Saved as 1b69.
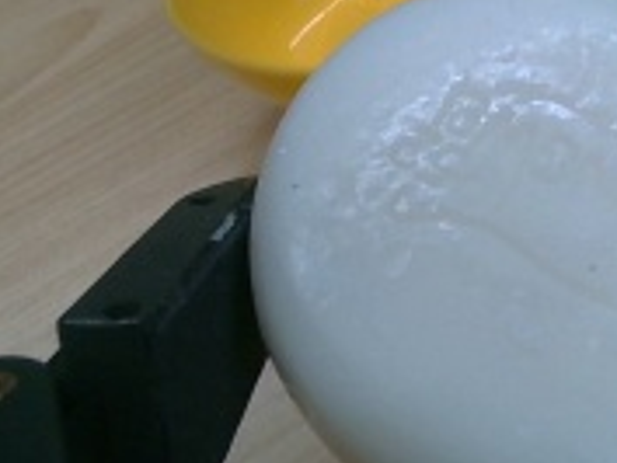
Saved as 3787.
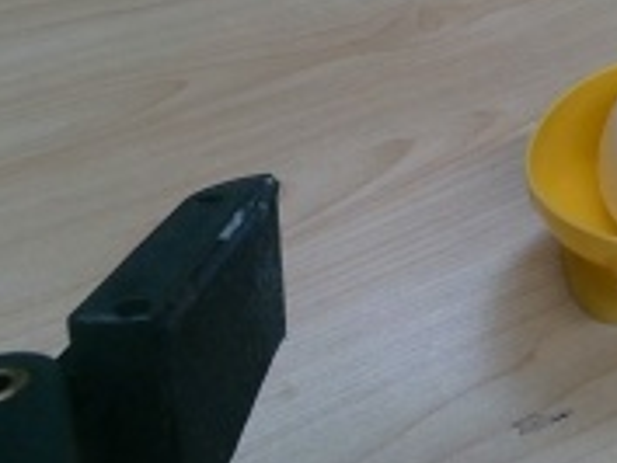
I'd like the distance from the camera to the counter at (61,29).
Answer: Roughly 32.4 centimeters.
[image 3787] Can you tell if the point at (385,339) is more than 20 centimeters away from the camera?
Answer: Yes.
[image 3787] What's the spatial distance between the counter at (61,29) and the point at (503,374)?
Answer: Roughly 22.3 centimeters.
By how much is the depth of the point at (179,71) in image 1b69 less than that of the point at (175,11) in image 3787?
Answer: 10.5 centimeters.
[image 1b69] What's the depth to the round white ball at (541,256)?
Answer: Roughly 7.1 centimeters.
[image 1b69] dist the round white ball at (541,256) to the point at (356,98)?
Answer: Roughly 2.5 centimeters.
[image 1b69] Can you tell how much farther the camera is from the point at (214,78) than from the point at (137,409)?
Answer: Roughly 14.9 centimeters.
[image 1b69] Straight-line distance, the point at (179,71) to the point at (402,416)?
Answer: Roughly 16.9 centimeters.
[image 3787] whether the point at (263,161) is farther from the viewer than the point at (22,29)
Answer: No.
